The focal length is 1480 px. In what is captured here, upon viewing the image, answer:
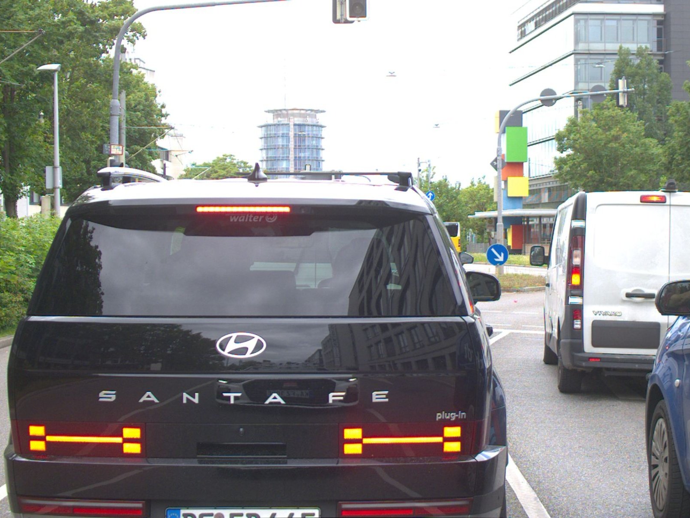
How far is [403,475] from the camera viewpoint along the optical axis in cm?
487

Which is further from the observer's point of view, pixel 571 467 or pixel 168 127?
pixel 168 127

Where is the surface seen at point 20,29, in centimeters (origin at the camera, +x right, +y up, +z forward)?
(-939, 658, 4283)

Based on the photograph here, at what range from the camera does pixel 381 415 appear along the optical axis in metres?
4.87

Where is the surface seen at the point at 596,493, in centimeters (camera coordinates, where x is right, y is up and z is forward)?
(150, -139, 881)

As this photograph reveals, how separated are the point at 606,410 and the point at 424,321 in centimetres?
834

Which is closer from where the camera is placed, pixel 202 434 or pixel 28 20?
pixel 202 434

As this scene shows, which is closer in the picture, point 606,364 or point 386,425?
point 386,425

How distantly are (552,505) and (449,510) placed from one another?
365cm

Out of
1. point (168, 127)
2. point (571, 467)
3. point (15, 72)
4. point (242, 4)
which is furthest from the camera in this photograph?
point (168, 127)

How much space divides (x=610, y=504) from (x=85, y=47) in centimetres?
4448

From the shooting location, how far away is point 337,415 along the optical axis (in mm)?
4805

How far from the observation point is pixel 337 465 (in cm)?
487

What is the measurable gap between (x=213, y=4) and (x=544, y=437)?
19105 millimetres

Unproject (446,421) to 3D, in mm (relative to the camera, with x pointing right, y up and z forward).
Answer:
(340, -535, 4918)

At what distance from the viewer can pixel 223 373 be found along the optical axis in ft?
15.7

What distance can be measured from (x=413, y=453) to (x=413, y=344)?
0.36 meters

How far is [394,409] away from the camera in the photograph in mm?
4852

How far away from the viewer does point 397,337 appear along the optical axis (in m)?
4.99

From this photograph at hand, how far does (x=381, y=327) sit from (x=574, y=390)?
9.50 m

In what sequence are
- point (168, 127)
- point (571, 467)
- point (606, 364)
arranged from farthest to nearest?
point (168, 127)
point (606, 364)
point (571, 467)

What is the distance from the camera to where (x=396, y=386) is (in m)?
4.91

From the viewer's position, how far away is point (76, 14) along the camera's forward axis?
49.9 m
